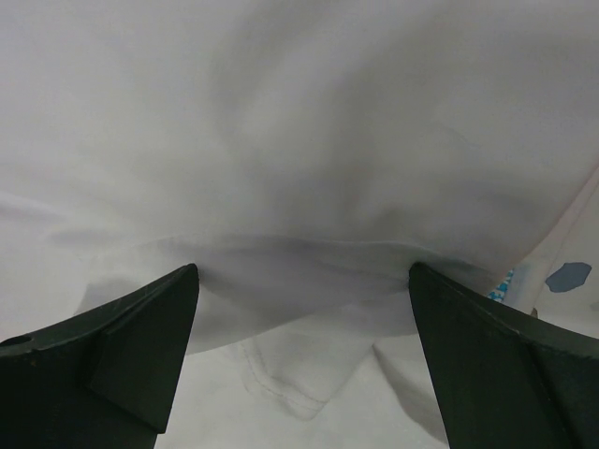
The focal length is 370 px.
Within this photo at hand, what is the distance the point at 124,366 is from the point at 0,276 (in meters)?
0.179

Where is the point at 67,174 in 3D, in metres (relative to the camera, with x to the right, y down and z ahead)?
(-0.108, -0.025, 0.165)

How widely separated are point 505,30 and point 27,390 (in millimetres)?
142

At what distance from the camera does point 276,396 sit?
207mm

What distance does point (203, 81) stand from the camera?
132 millimetres

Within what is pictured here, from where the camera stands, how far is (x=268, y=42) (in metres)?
0.122

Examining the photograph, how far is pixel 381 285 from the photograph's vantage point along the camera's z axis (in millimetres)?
156

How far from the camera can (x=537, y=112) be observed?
0.374 ft

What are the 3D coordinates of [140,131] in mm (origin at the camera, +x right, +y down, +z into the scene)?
(-67, -40, 147)

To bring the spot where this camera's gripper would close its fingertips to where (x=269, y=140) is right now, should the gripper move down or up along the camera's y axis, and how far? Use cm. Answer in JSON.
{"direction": "up", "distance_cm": 5.1}

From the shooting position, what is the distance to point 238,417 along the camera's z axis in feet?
0.738

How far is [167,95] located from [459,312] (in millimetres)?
126

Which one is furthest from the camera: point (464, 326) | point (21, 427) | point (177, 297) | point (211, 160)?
point (211, 160)

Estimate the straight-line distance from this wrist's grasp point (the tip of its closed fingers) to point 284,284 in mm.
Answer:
17

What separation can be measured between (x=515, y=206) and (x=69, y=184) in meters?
0.187

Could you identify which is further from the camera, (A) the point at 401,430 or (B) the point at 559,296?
(A) the point at 401,430

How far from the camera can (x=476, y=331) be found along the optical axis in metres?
0.092

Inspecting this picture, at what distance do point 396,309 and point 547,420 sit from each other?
0.094 metres

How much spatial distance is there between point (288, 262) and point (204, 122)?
6.6cm

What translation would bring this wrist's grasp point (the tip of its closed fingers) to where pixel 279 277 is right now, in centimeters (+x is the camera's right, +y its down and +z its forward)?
(-1.1, 0.3, 1.2)

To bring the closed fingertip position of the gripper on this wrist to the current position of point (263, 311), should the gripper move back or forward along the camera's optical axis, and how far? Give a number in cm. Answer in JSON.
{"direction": "forward", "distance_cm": 2.3}

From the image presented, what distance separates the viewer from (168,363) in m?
0.116

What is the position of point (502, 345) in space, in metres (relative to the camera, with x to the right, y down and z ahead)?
(0.043, 0.025, 0.080)

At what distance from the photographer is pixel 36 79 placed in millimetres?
146

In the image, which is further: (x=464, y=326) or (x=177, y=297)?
(x=177, y=297)

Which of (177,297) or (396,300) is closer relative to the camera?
(177,297)

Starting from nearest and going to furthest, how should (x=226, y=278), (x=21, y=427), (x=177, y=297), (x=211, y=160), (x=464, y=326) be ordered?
(x=21, y=427) → (x=464, y=326) → (x=177, y=297) → (x=211, y=160) → (x=226, y=278)
